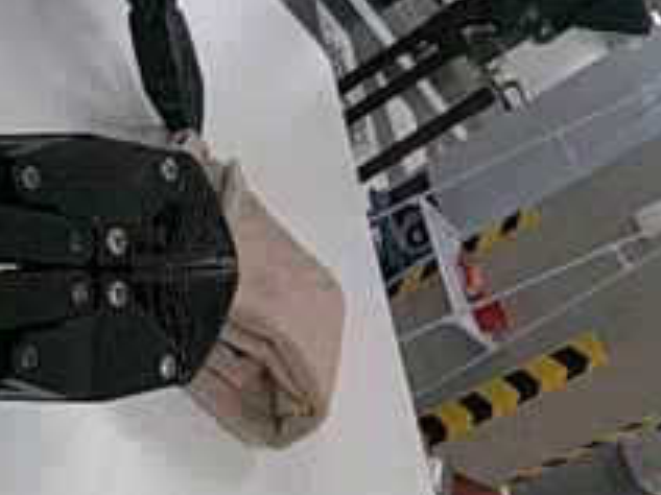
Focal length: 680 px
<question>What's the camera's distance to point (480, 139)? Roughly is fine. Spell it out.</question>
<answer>ten feet</answer>
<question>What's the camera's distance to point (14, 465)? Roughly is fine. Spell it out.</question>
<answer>one foot</answer>
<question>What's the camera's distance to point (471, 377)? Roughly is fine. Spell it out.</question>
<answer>eight feet</answer>
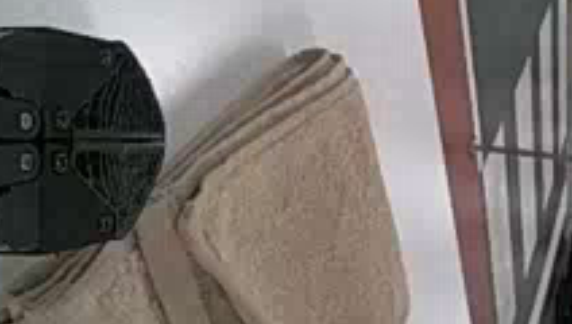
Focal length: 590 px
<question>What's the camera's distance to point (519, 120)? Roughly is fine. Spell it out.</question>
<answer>fifteen feet</answer>
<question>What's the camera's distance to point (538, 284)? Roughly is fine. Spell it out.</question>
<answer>twenty-one feet</answer>
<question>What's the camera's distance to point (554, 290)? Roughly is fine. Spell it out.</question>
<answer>twenty-four feet</answer>
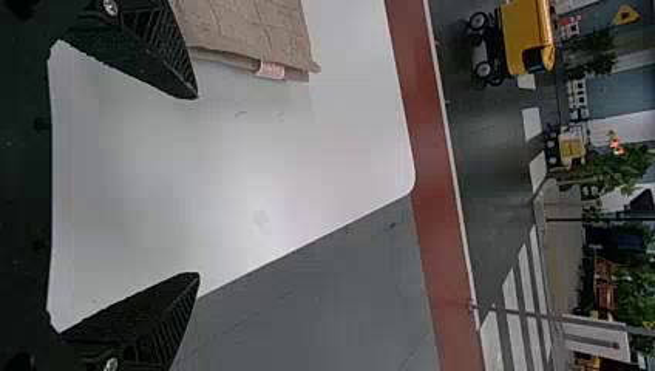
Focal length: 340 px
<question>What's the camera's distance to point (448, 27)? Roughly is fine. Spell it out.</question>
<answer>eleven feet</answer>
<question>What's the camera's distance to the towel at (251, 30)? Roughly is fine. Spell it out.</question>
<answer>one foot</answer>
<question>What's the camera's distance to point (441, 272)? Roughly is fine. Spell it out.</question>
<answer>eight feet</answer>
